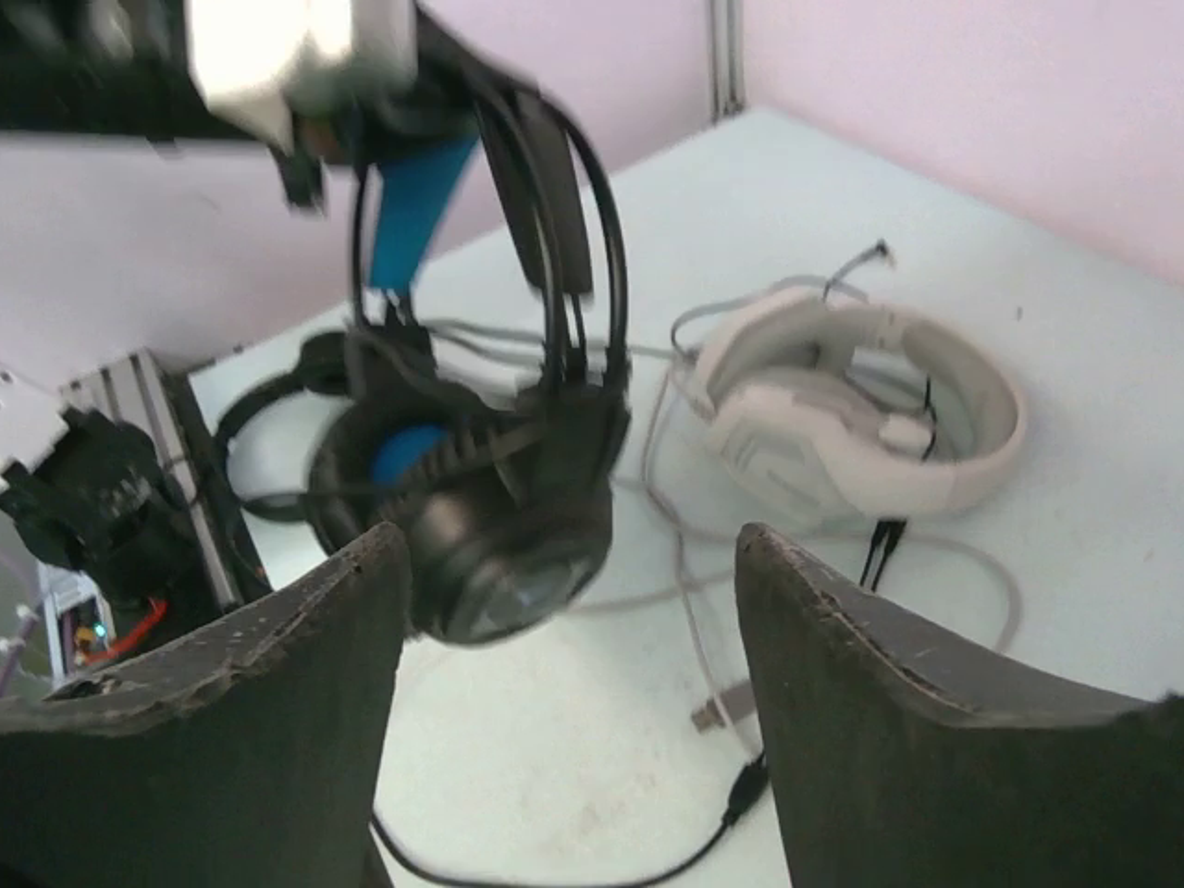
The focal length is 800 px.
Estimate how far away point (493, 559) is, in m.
0.276
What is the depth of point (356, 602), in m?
0.113
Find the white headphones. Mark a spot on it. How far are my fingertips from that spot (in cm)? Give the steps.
Where the fingertips would meet: at (568, 541), depth ≈ 14.9 cm
White headphones: at (818, 448), depth ≈ 47.0 cm
Forward = object depth - fingertip depth = 47.0 - 14.9 = 32.1 cm
Right of the fingertips ≈ 14.6 cm
Down from the fingertips ≈ -1.6 cm
Distance = √(forward² + right² + down²) = √(32.1² + 14.6² + (-1.6)²) = 35.3 cm
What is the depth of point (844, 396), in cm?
47.8
